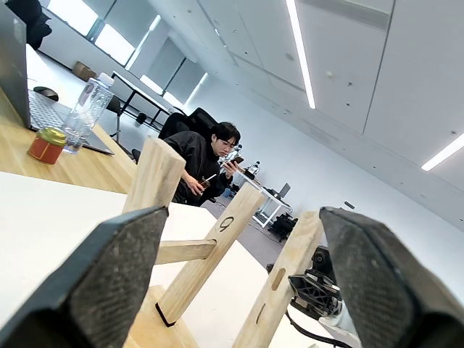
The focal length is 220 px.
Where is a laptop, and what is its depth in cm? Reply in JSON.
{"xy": [39, 112], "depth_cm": 62.1}
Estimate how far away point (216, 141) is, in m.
1.444
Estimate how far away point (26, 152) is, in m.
0.456
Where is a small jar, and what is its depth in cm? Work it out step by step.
Location: (48, 143)
Edge pixels: (40, 160), (56, 128)
Size in the image = sqrt((56 - 40)^2 + (160 - 128)^2) = 36 px
Physical size: about 7.9 cm
Distance = focal length * physical size / size in the image = 220 * 7.9 / 36 = 48.3 cm
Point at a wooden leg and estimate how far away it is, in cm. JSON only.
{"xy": [229, 228], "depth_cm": 28.6}
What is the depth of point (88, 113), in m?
0.567
